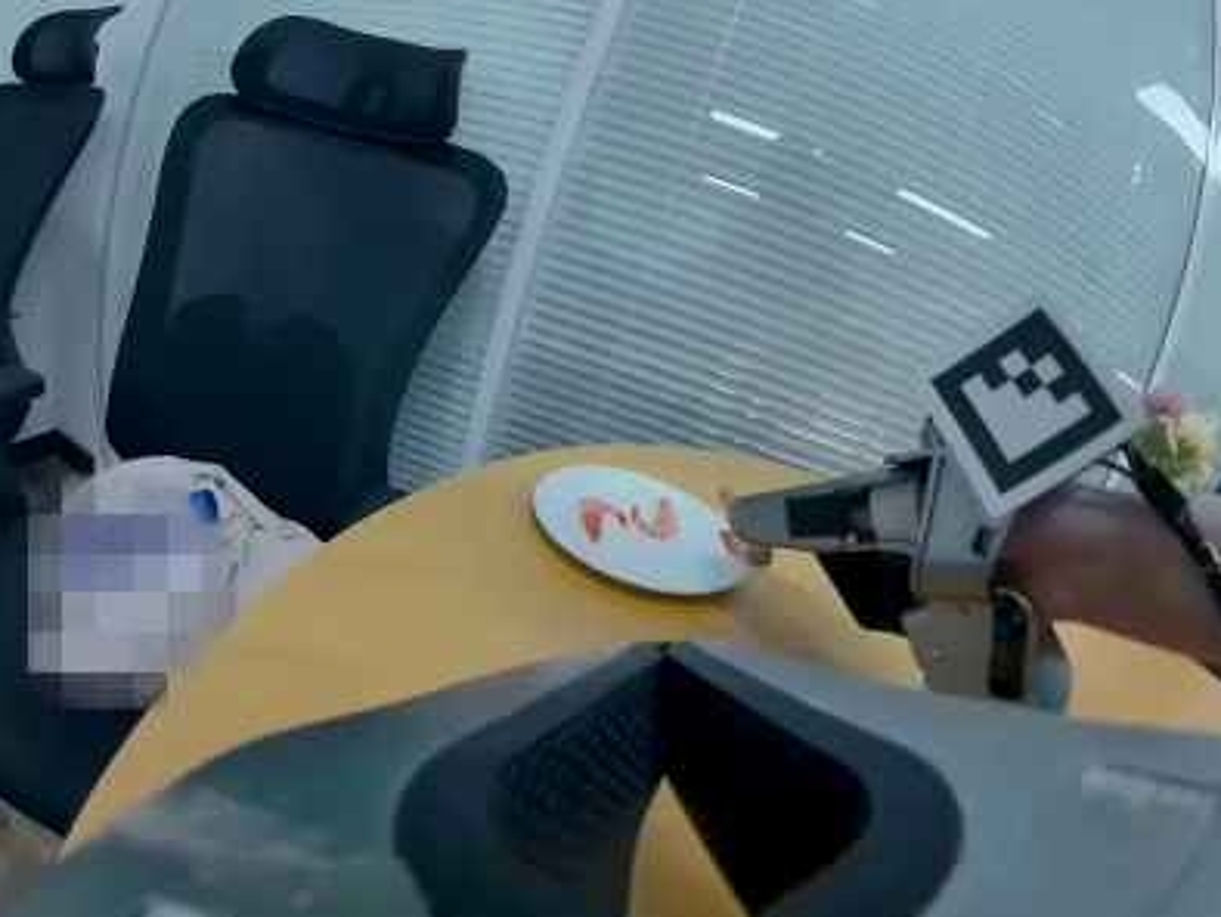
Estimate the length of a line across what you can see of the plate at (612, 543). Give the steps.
True size: about 14.9 cm
Edge pixels: (534, 487), (742, 576)
Size in pixels = sqrt((742 - 534)^2 + (576 - 487)^2) = 226 px
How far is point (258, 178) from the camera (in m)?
0.491
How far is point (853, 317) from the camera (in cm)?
64.9
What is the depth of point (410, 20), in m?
0.575
